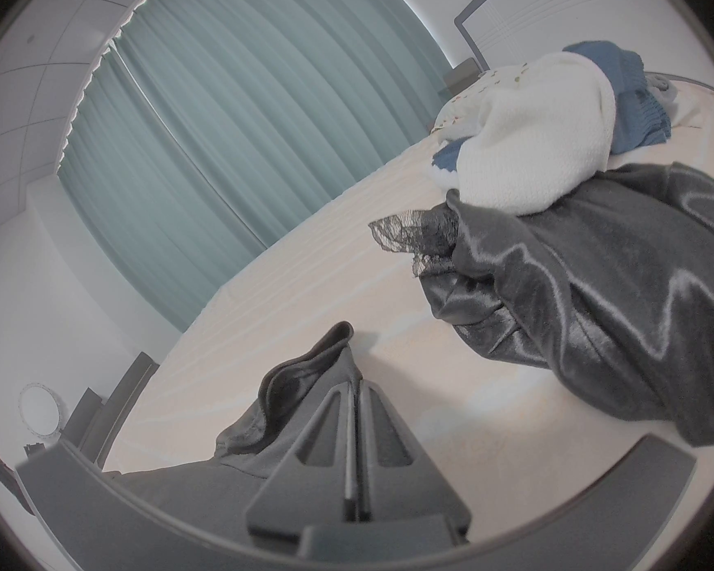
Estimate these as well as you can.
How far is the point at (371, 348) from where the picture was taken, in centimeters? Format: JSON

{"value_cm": 15.6}

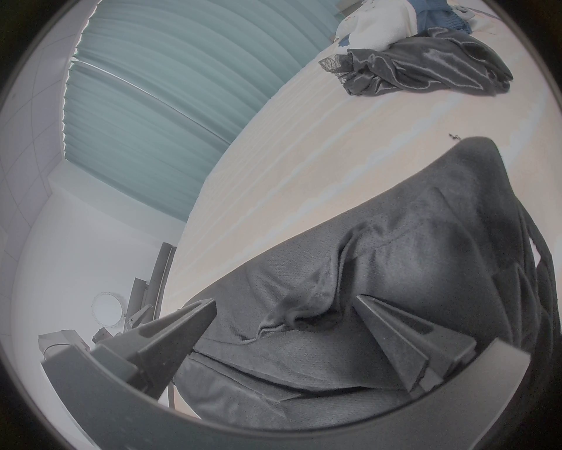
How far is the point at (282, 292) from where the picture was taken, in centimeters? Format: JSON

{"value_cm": 12.6}

